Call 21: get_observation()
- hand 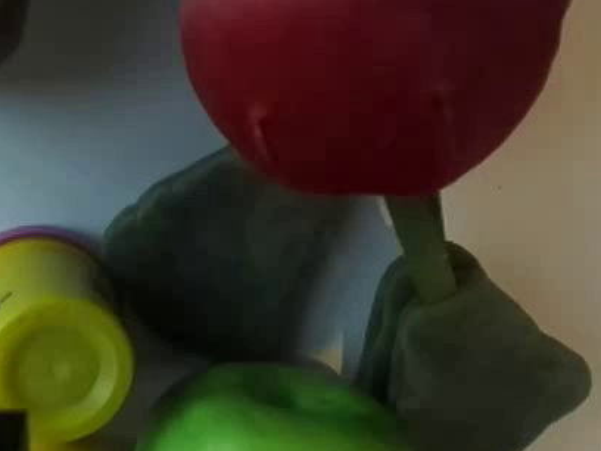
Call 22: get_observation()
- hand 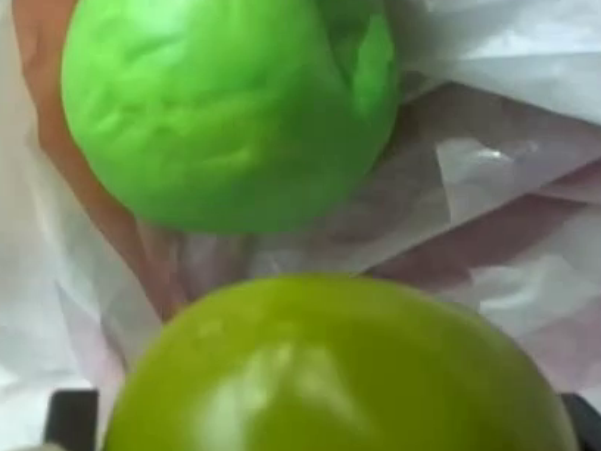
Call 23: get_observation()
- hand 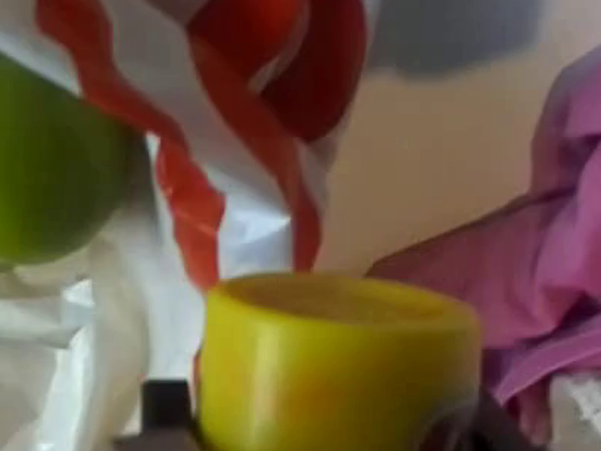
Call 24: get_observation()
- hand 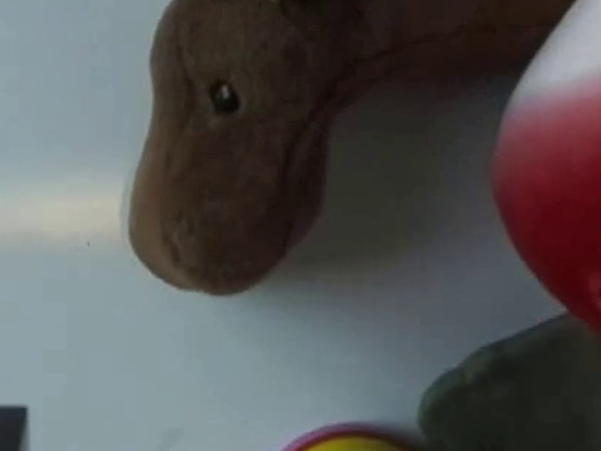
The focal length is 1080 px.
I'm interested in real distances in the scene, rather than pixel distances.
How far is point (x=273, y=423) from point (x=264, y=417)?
Approx. 0.003 metres
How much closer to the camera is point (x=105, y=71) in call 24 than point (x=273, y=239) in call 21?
0.050 metres
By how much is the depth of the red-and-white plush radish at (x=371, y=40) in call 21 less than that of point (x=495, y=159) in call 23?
0.129 metres
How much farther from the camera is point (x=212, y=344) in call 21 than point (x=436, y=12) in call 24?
0.087 metres
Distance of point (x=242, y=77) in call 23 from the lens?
Approx. 0.293 metres
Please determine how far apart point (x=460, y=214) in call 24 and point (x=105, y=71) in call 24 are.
Approx. 0.095 metres
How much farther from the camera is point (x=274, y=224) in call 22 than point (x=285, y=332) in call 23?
0.111 metres
